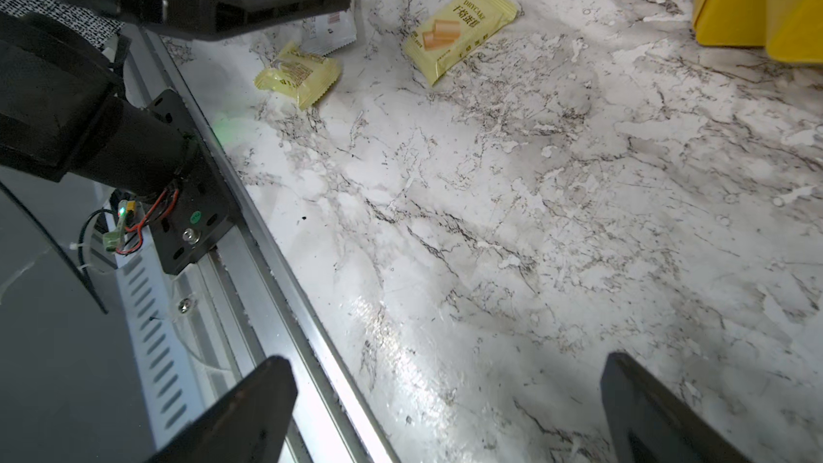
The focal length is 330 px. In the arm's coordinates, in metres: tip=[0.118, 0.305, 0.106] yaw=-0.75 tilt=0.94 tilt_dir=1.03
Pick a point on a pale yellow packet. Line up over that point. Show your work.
Pale yellow packet: at (480, 11)
Spot straight below the gripper: (497, 370)
Error right in the image: about 0.004 m
Error up in the image: about 0.242 m
Image right, in the arm's axes = (cos(yaw), sin(yaw)) = (cos(-0.75), sin(-0.75)) = (0.732, -0.682)
Image up, in the arm's axes = (-sin(yaw), cos(yaw)) = (0.682, 0.732)
Move = error right * image right + error up * image up = 0.004 * (0.732, -0.682) + 0.242 * (0.682, 0.732) = (0.168, 0.174) m
New position = tip + move = (0.118, 0.305) + (0.168, 0.174) = (0.286, 0.479) m
Distance to move = sqrt(0.168^2 + 0.174^2) = 0.242 m
Already lined up (within 0.02 m)? 0.242 >= 0.02, so no
